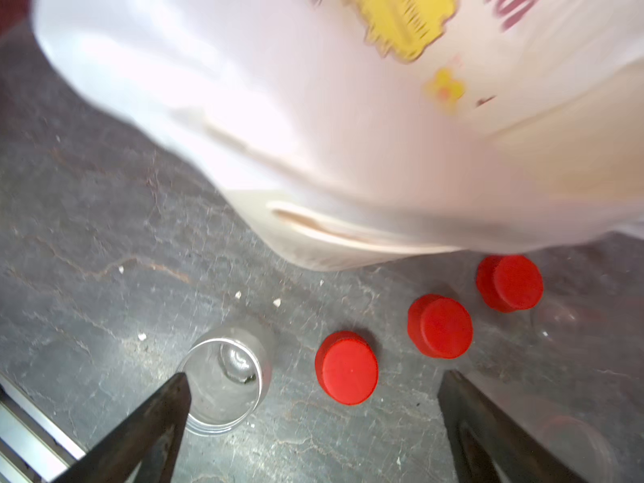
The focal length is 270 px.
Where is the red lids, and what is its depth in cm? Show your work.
Pixel: (346, 367)
Opposite edges: (321, 386), (372, 349)
Apparent size = √((372 − 321)² + (386 − 349)²) = 63 px
Actual size ≈ 6.7 cm
Depth = focal length × actual size / apparent size = 270 × 6.7 / 63 = 28.7 cm
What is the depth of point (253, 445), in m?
0.303
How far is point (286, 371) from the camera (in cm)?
32.1
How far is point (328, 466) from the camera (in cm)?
30.5
